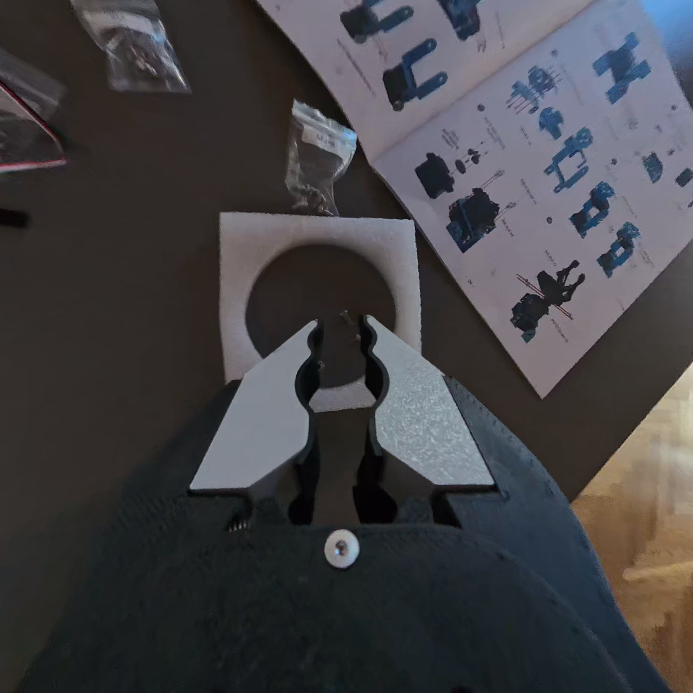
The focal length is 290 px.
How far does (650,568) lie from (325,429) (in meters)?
2.540

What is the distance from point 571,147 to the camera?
228 millimetres

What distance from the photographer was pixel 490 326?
0.690 ft

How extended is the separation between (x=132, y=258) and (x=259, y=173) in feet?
0.290

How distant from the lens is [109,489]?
0.158m

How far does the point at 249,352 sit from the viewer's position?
0.537 feet

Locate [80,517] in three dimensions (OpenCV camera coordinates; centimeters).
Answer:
(-14.1, 9.1, 15.4)

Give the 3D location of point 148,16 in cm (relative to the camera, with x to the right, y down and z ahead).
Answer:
(-11.2, -18.7, 16.5)

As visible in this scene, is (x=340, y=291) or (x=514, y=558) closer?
(x=514, y=558)

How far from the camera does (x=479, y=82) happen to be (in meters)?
0.211

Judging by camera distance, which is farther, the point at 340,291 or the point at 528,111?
the point at 528,111

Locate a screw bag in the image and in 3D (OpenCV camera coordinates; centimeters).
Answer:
[318,157], at (-1.6, -11.0, 16.9)

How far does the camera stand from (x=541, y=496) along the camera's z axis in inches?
2.43

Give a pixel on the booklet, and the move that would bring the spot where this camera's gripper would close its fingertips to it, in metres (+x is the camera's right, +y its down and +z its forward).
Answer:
[525, 187], offset (0.136, -0.106, 0.065)

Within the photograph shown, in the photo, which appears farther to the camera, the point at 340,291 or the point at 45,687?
the point at 340,291

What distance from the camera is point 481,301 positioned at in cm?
20.9

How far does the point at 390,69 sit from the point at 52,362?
0.262 metres

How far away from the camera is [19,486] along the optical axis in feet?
0.488

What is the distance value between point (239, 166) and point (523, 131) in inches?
8.16
